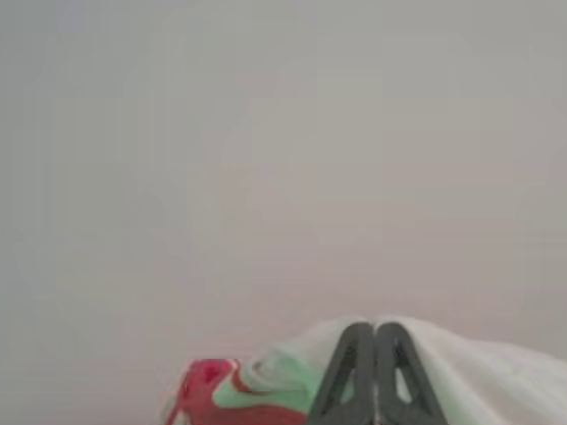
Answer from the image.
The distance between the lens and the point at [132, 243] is 11in.
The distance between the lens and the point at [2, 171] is 10in.
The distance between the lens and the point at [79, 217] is 10in.
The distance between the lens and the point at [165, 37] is 10in.
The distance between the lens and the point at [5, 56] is 10in.
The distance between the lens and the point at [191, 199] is 11in.
